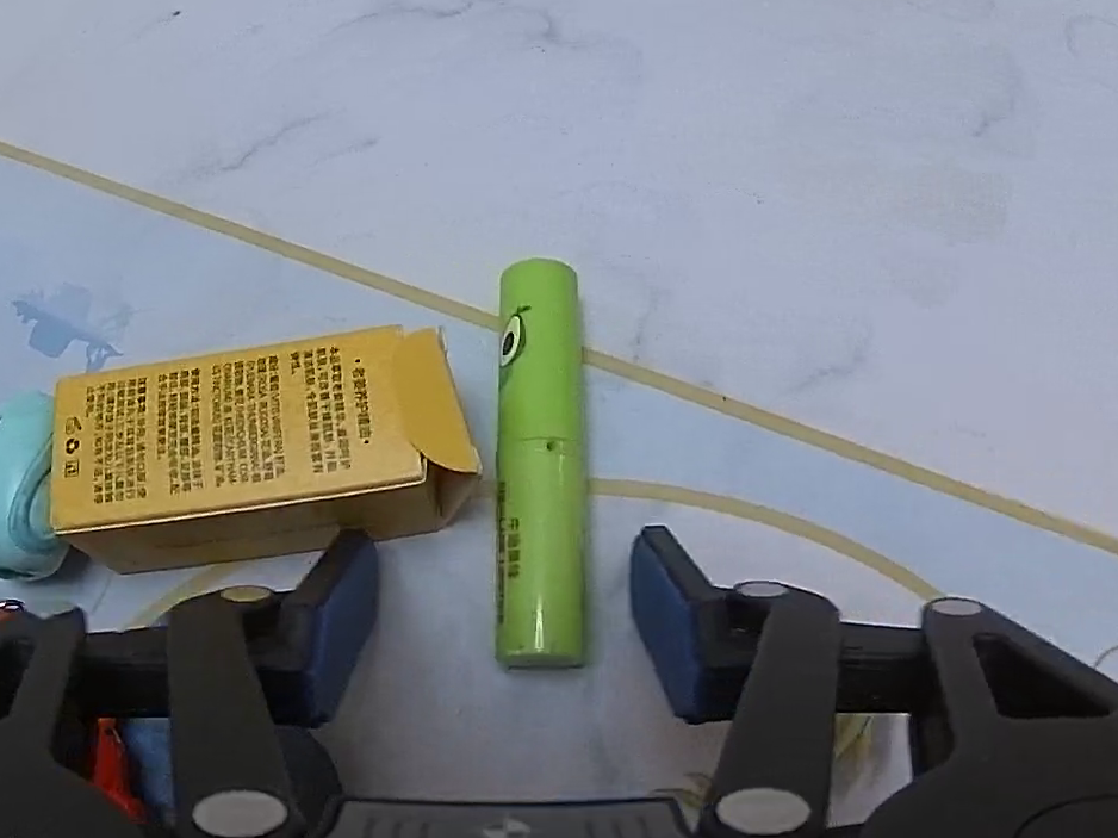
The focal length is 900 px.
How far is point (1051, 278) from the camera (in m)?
0.199
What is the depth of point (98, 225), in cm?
21.4
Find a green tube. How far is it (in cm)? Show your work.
Location: (541, 331)
Edges: (497, 462), (584, 462)
Span in pixels = 584 − 497 = 87 px
Actual span ≈ 1.6 cm
Depth = focal length × actual span / span in pixels = 900 × 1.6 / 87 = 16.6 cm
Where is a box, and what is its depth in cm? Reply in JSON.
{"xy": [236, 455], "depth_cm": 15.0}
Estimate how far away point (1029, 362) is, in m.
0.188
